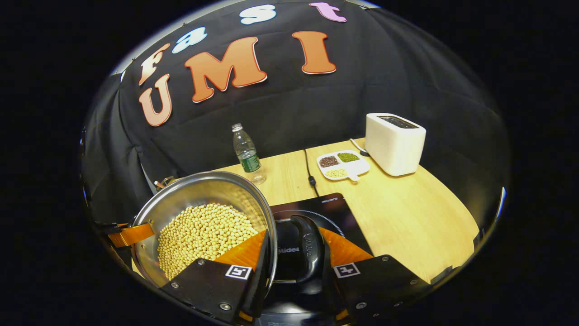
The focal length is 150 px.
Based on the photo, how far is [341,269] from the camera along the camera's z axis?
57mm

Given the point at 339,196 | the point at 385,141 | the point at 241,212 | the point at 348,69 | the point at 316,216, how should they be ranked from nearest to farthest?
the point at 241,212
the point at 316,216
the point at 339,196
the point at 385,141
the point at 348,69

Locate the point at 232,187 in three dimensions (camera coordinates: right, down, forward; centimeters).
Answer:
(-8.4, 3.5, 19.8)

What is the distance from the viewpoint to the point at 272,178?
0.496 m

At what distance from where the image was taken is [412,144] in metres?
0.258

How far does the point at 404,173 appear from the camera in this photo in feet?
1.026

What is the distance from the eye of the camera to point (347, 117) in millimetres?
607

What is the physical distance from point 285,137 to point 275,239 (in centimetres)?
58.1

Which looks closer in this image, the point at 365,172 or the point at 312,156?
the point at 365,172

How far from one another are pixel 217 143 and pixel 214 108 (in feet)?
0.619

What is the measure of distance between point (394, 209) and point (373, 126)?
27.9 centimetres

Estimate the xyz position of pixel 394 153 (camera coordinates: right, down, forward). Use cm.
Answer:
(26.4, -3.7, 29.8)

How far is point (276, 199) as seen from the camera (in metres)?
0.396

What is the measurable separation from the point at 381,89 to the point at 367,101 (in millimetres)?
122

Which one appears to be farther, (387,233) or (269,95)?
(269,95)

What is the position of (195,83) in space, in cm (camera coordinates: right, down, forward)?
(-42.6, -42.4, 43.6)

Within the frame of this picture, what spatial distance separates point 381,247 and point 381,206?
0.118 m

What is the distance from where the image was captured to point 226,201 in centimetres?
21.9

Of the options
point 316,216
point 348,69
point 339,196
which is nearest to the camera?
point 316,216

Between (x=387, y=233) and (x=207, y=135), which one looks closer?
(x=387, y=233)

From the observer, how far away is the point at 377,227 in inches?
9.10

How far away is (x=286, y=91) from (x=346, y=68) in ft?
1.026

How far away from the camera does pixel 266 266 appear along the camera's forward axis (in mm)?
76
